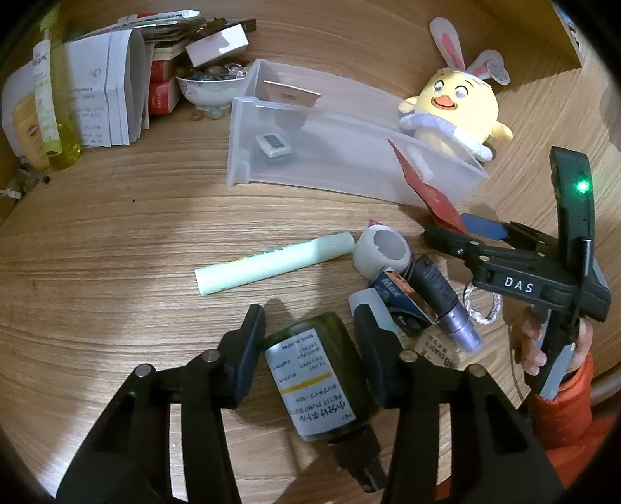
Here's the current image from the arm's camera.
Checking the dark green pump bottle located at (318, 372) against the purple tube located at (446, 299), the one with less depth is the dark green pump bottle.
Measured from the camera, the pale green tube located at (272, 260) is 14.1 cm away.
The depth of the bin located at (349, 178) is 20.2 cm.
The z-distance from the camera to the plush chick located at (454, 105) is 26.9 cm.
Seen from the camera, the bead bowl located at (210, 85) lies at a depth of 20.8 cm.
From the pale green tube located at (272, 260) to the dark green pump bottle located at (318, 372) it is 7.3 cm.
